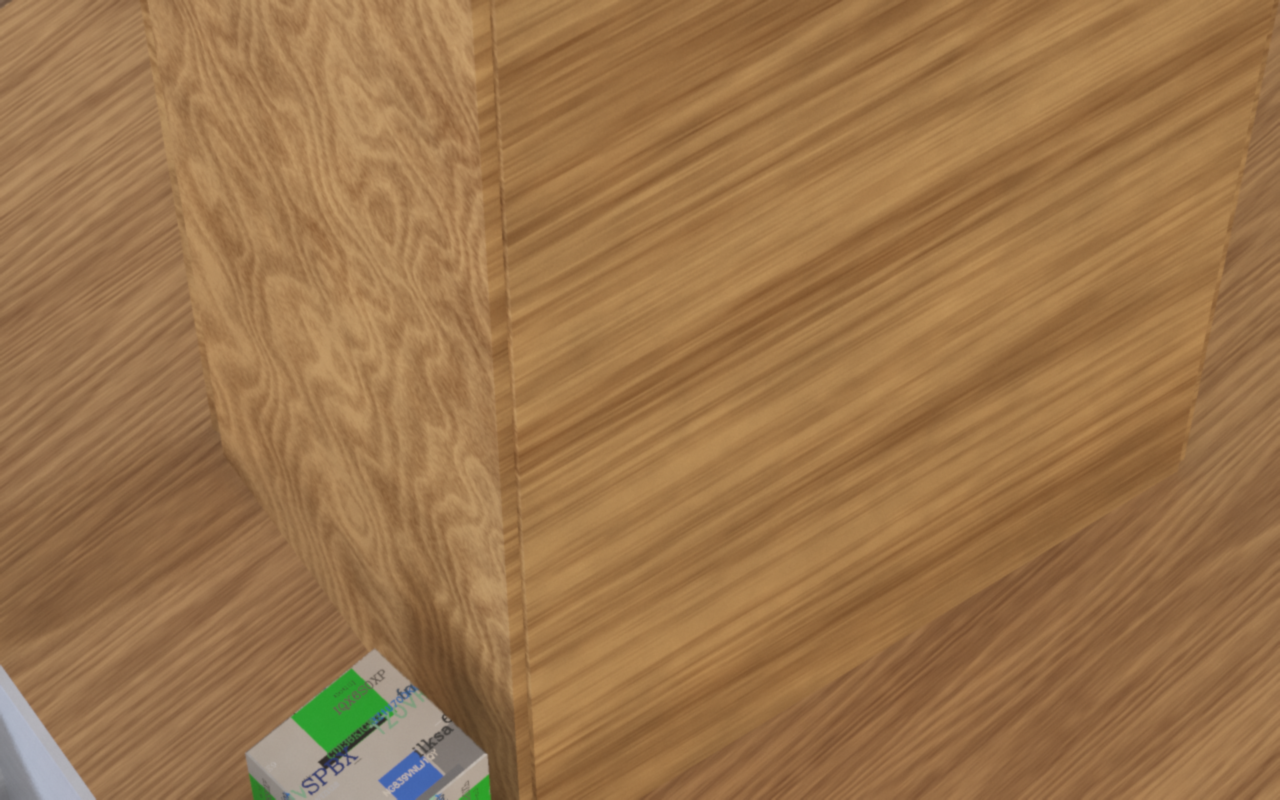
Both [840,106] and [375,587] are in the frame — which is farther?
[375,587]

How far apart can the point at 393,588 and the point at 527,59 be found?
19.00 inches

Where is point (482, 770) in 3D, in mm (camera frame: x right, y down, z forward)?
(-66, 156, 1698)

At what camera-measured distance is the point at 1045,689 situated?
1.86 meters

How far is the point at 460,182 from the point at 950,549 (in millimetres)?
498

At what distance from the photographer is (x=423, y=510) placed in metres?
1.66

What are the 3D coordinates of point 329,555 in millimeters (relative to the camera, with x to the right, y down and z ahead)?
(-141, 71, 1841)

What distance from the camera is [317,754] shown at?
1.69 meters

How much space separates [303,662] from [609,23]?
0.59 meters

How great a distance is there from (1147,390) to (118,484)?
487 millimetres

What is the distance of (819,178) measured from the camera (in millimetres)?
1507

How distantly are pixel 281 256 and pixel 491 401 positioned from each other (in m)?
0.19

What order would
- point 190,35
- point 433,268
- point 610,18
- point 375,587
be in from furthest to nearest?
point 375,587
point 190,35
point 433,268
point 610,18

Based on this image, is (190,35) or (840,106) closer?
(840,106)

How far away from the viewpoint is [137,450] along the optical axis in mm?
1929

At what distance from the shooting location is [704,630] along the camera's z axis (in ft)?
5.70

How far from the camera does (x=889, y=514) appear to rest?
5.784ft

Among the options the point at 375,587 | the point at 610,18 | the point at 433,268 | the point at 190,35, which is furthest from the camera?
the point at 375,587

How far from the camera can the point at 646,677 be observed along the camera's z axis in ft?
5.70

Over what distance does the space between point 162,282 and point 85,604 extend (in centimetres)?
18.4

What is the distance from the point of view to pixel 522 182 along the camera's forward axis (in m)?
1.39

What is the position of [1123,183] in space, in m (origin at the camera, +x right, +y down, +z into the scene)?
(0.199, -0.089, 1.662)
